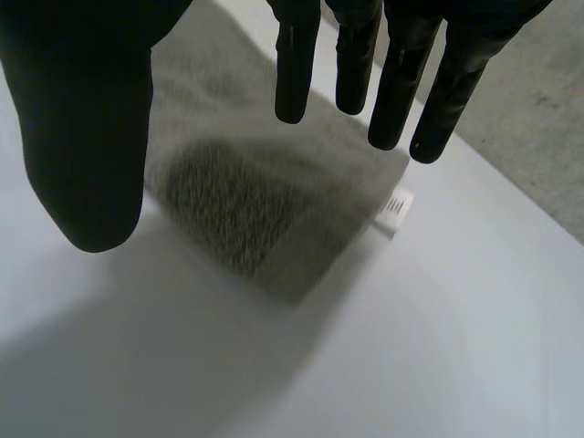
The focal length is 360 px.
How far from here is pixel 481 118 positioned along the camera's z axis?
1.792 ft

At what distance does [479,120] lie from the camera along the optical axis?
0.55 m

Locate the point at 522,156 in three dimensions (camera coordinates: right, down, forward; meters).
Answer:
(0.349, -0.089, 0.533)

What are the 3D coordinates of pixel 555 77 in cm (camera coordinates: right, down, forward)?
(36.2, -18.9, 48.3)

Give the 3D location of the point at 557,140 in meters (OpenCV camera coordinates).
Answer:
(0.381, -0.106, 0.504)

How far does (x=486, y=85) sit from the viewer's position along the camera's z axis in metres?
0.53

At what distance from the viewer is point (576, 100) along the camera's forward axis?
0.48 meters

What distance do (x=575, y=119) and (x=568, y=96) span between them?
0.111 feet

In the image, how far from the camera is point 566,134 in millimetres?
497

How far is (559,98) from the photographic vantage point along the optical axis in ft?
1.60

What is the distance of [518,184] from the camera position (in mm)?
545

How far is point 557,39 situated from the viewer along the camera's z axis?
0.47 metres

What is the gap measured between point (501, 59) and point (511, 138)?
0.11m

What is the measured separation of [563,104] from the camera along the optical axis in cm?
48.8
